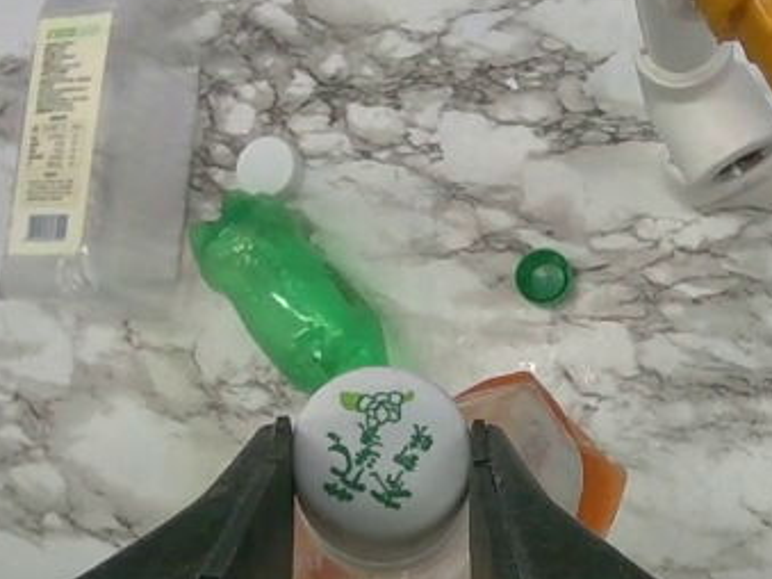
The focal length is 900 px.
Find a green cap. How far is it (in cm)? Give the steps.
Location: (543, 272)
Edges: (515, 278), (572, 278)
Span in pixels = 572 - 515 = 57 px
Real span: about 3.0 cm
Distance from the camera = focal length * real span / span in pixels = 900 * 3.0 / 57 = 47.4 cm
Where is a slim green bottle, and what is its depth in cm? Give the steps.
Location: (315, 327)
Edges: (247, 327), (326, 262)
Span in pixels = sqrt((326 - 247)^2 + (327 - 262)^2) = 102 px
Real span: about 5.5 cm
Distance from the camera = focal length * real span / span in pixels = 900 * 5.5 / 102 = 48.5 cm
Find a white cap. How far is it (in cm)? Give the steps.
Location: (381, 463)
Edges: (381, 368), (381, 568)
Span in pixels = 568 - 368 = 200 px
Real span: about 3.2 cm
Distance from the camera = focal length * real span / span in pixels = 900 * 3.2 / 200 = 14.4 cm
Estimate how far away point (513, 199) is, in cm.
49.8
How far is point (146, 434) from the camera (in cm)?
54.8
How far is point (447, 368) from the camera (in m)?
0.50
